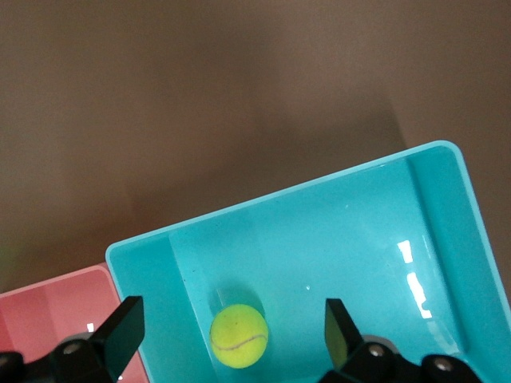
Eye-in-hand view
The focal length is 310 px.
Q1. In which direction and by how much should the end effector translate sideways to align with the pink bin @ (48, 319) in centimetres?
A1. Left 29.3 cm

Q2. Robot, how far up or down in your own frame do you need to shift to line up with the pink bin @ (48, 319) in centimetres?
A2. Down 15.8 cm

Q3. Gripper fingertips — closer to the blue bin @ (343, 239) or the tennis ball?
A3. The tennis ball

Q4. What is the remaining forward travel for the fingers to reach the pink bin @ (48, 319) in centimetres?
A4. 27.1 cm

